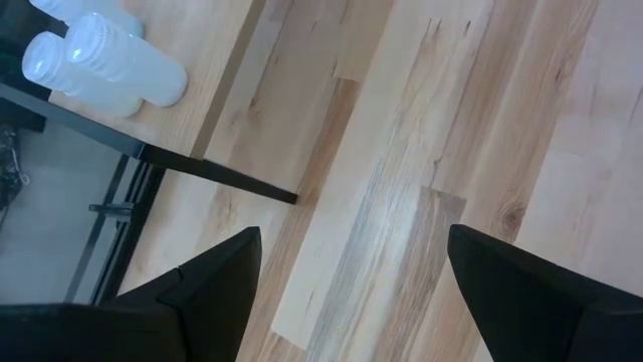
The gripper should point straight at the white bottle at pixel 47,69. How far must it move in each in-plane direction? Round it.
18 centimetres left, then 5 centimetres up.

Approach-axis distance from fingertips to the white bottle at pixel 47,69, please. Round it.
11 centimetres.

